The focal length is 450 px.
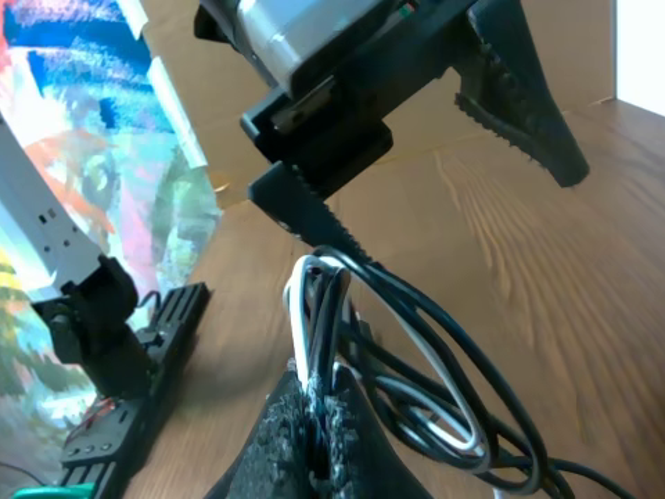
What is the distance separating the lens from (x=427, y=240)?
24.45 inches

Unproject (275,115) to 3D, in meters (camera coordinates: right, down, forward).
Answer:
(-0.024, -0.056, 0.186)

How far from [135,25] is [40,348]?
36.89 inches

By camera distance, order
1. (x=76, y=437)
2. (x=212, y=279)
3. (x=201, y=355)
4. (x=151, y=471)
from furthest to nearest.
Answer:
1. (x=212, y=279)
2. (x=201, y=355)
3. (x=76, y=437)
4. (x=151, y=471)

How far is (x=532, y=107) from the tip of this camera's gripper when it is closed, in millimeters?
144

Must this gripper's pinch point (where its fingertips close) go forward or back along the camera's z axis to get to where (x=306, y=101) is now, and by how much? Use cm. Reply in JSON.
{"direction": "forward", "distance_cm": 9.0}

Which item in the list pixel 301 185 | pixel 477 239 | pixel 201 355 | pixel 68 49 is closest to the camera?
pixel 301 185

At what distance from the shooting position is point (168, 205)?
1.020 meters

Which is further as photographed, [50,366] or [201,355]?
[50,366]

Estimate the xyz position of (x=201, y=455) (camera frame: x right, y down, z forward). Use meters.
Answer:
(-0.121, 0.190, 0.409)

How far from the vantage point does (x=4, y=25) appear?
0.846 metres

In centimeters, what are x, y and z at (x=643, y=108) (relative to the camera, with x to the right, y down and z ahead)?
(52.3, -23.7, 78.1)

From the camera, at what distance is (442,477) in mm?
329

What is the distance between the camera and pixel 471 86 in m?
0.201

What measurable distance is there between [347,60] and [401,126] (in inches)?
29.71

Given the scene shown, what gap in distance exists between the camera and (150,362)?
49.2 cm

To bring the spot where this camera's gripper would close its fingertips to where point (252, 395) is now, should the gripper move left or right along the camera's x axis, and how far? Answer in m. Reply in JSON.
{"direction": "left", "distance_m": 0.076}

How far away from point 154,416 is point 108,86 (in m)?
0.724

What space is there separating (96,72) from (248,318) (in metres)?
0.657

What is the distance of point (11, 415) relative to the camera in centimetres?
136.1

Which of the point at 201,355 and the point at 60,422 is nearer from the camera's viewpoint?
the point at 201,355

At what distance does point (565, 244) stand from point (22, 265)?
55.9 centimetres

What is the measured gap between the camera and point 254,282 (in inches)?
26.16

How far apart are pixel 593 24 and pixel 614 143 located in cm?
25.2

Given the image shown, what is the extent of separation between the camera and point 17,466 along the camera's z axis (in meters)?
1.488

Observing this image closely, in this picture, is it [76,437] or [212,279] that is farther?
[212,279]

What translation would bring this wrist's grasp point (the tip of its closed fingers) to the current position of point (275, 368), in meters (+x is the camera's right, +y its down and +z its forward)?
(-0.057, 0.094, 0.389)
